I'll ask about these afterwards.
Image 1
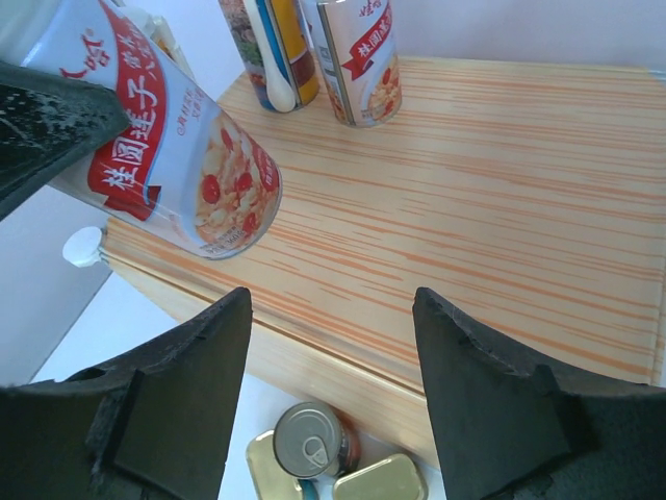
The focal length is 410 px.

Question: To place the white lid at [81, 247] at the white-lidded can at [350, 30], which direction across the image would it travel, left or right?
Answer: right

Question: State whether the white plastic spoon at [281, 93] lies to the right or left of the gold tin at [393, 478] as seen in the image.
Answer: left

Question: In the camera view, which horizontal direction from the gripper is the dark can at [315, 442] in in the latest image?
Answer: left

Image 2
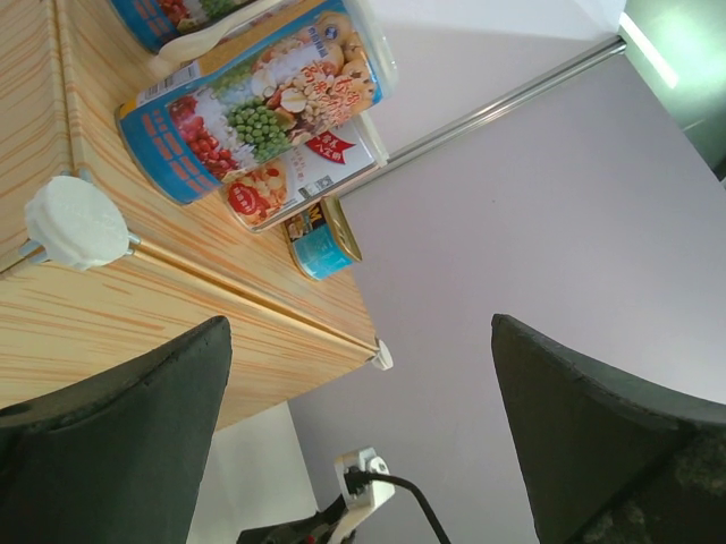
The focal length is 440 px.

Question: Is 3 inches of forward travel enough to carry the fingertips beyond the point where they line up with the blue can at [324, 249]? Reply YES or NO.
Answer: NO

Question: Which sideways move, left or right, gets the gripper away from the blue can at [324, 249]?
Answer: right

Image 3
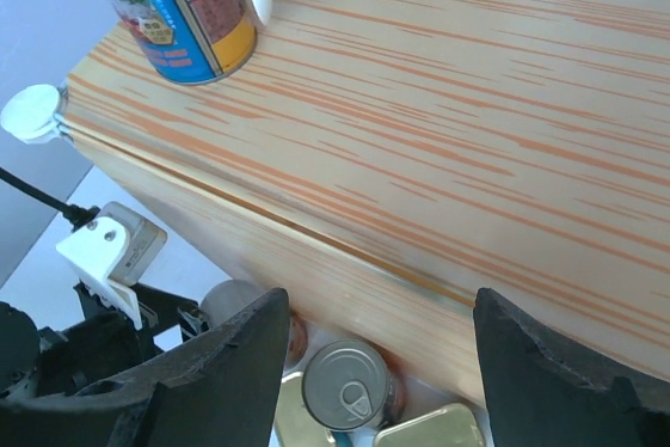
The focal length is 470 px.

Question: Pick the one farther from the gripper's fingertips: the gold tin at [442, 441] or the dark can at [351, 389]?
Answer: the gold tin

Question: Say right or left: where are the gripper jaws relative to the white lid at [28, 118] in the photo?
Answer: right

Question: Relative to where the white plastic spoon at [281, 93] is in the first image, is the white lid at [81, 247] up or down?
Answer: down

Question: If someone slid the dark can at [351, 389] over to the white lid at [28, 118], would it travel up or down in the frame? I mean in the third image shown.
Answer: up

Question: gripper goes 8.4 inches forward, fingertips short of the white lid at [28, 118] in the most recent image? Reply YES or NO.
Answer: NO

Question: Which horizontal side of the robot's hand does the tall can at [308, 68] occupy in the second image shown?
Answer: left

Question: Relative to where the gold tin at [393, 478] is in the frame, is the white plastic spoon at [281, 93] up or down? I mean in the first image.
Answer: up

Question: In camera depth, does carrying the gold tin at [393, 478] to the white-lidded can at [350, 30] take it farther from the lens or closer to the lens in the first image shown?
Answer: closer

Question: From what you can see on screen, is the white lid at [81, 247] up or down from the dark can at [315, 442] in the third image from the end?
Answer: up

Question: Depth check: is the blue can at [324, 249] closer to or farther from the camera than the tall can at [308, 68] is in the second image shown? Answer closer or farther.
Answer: farther

